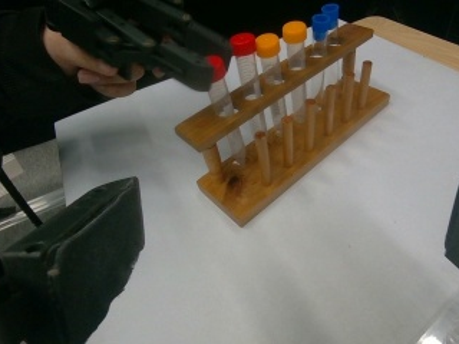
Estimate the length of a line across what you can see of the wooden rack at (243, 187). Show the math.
True span ≈ 20.7 cm
Edges: (198, 182), (369, 79)
Span in the image = √((369 - 198)² + (182 - 79)²) = 200 px
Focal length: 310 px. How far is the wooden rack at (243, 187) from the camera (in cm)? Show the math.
Distance = focal length × true span / span in the image = 310 × 20.7 / 200 = 32.1 cm
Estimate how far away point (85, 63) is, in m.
0.252
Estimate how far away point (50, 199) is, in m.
1.268
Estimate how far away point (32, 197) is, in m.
1.295
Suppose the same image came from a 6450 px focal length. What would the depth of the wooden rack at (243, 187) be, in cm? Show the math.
Distance = focal length × true span / span in the image = 6450 × 20.7 / 200 = 667.6 cm
